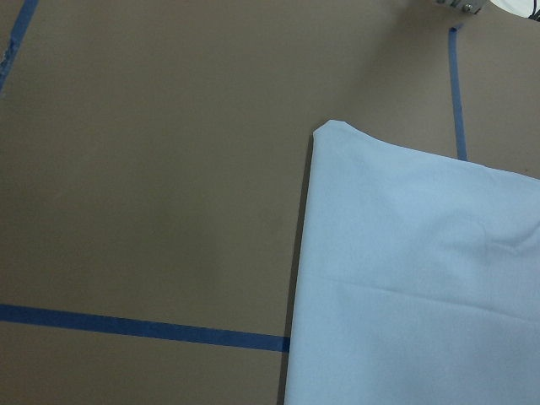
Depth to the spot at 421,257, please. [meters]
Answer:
0.318
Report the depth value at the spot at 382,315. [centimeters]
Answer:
29.4
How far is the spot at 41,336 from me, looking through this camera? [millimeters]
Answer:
240
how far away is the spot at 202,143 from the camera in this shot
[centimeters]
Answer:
31.2
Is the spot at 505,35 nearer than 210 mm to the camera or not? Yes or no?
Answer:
No.
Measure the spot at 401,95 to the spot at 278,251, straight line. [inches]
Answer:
8.0
